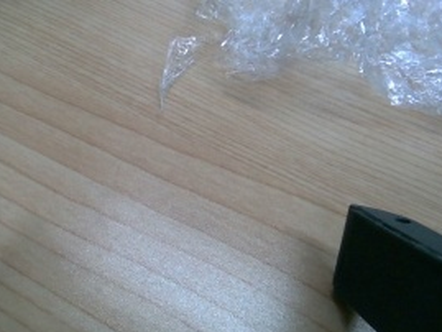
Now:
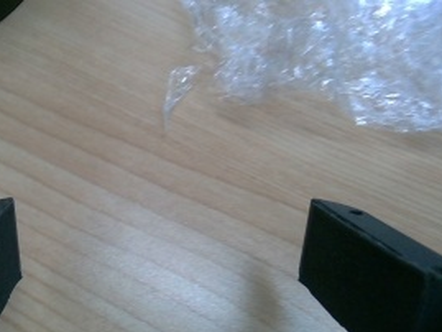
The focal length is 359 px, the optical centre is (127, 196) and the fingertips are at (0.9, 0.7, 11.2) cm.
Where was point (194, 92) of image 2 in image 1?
[197, 67]
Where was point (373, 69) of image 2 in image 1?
[408, 41]
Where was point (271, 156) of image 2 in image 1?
[286, 142]
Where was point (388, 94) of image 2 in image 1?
[427, 70]
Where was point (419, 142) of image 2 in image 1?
out of view
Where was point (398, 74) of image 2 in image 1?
[438, 47]
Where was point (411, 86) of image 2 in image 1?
out of view
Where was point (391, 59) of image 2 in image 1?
[430, 31]
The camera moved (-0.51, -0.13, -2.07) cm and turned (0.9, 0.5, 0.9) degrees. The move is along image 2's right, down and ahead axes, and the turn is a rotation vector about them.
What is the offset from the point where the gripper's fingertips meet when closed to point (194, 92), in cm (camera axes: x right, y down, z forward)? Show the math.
Match in image 1: (197, 67)
Lens distortion: small
With the camera's turn undone = (197, 67) rotated by (-0.9, -0.5, -0.9) degrees = (191, 72)
Disparity in y = 72 - 92 = -20 px
Pixels from centre = 72 - 196 = -124 px
Depth = (focal length * move down - pixels from centre * move ahead) / disparity = (359 * (-0.13) - (-124) * (-2.07)) / (-20) = (-46.67 - 256.68) / (-20) = -303.35 / (-20) = 15.2 cm
Right of the camera = (x - centre x) * depth / focal length = (194 - 127) * 15.2 / 359 = 2.8 cm
Down from the camera = (y - centre y) * depth / focal length = (92 - 196) * 15.2 / 359 = -4.4 cm
From the fingertips = (right, down, depth) - fingertips = (2.8, -4.4, 15.2) - (0.9, 0.7, 11.2) = (1.9, -5.1, 4.0) cm
Between the fingers? no
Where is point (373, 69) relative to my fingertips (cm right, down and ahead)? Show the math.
Match in image 1: (408, 41)
Lens distortion: small
With the camera's turn undone = (408, 41) rotated by (-0.9, -0.5, -0.9) degrees = (399, 44)
Disparity in x = 399 - 373 = 26 px
Pixels from centre = 399 - 127 = 272 px
Depth = (focal length * move right - pixels from centre * move ahead) / disparity = (359 * (-0.51) - 272 * (-2.07)) / 26 = (-183.09 - (-563.04)) / 26 = 379.95 / 26 = 14.6 cm
Right of the camera ≈ 10.1 cm
Down from the camera ≈ -5.3 cm
From the fingertips = (right, down, depth) - fingertips = (10.1, -5.3, 14.6) - (0.9, 0.7, 11.2) = (9.2, -6.0, 3.4) cm
Between the fingers? no
